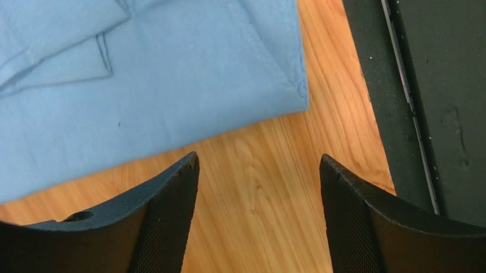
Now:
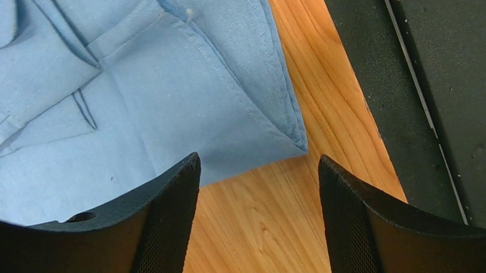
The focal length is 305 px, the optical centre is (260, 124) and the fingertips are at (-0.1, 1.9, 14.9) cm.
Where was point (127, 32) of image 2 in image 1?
out of view
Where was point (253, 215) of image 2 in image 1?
[250, 172]
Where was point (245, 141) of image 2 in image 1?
[257, 91]
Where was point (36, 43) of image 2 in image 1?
out of view
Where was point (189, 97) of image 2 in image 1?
[211, 48]
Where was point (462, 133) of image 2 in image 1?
[433, 102]
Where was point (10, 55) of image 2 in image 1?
out of view
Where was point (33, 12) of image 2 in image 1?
out of view
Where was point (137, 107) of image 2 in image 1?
[158, 55]
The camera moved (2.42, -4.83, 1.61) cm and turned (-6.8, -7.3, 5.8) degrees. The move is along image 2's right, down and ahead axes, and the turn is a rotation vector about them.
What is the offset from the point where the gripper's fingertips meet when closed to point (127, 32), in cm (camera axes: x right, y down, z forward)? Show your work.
In image 1: out of view, so can't triangulate
Depth ≈ 14.9 cm
Right of the camera = (x - centre x) · depth / focal length = (127 - 260) · 14.9 / 305 = -6.5 cm
Down from the camera = (y - centre y) · depth / focal length = (32 - 124) · 14.9 / 305 = -4.5 cm
Offset = (right, down, depth) - fingertips = (-6.5, -4.5, 14.9) - (-0.1, 1.9, 14.9) = (-6.4, -6.4, 0.0) cm
Would the fingertips close on that exact spot? no
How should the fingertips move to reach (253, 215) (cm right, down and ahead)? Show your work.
In image 1: (250, 172)
Lens distortion: small
Without the rotation = (250, 172) rotated by (6.8, 7.3, -5.8) degrees = (292, 134)
Shift in y = 134 - 215 = -81 px
Pixels from centre = 134 - 124 = 10 px
Depth = (focal length · move down - pixels from centre · move ahead) / shift = (305 · (-4.83) - 10 · 1.61) / (-81) = (-1473.15 - 16.1) / (-81) = -1489.25 / (-81) = 18.4 cm
Right of the camera = (x - centre x) · depth / focal length = (253 - 260) · 18.4 / 305 = -0.4 cm
Down from the camera = (y - centre y) · depth / focal length = (215 - 124) · 18.4 / 305 = 5.5 cm
Offset = (right, down, depth) - fingertips = (-0.4, 5.5, 18.4) - (-0.1, 1.9, 14.9) = (-0.3, 3.6, 3.5) cm
Would the fingertips close on that exact spot? no
